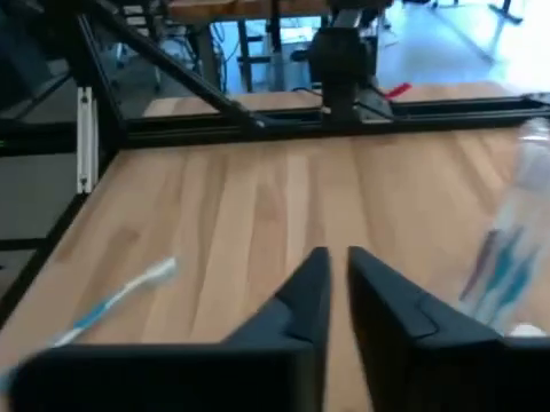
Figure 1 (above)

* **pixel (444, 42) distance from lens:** 298.1 cm
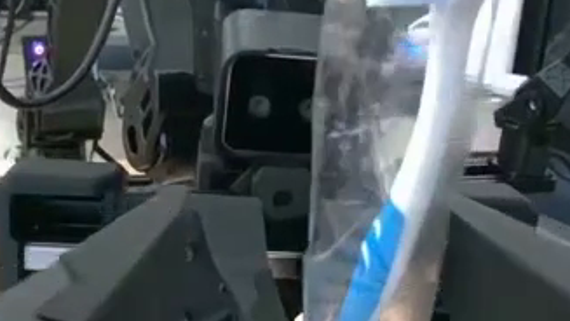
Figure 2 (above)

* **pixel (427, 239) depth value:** 9.3 cm
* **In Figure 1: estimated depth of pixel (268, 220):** 45.5 cm
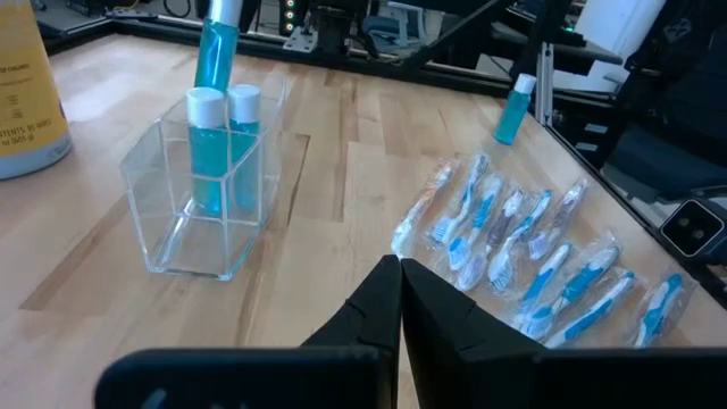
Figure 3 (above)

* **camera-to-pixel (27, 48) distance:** 26.4 cm
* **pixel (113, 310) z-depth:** 21.4 cm
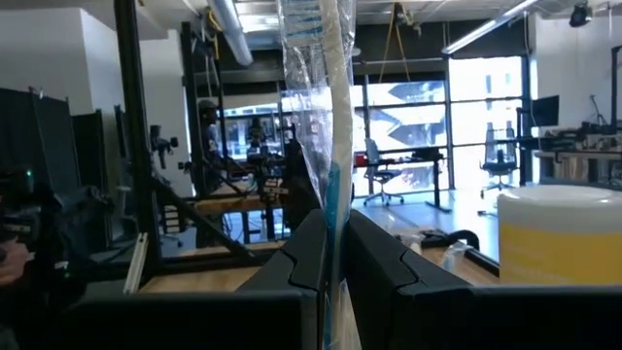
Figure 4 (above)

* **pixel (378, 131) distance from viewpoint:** 467.0 cm
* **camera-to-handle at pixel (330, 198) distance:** 9.7 cm
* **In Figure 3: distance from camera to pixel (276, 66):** 65.5 cm
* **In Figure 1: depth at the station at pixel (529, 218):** 22.8 cm
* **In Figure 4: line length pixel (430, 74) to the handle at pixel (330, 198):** 506.8 cm
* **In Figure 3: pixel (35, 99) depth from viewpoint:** 27.9 cm
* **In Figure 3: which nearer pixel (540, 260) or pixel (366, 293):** Pixel (366, 293)
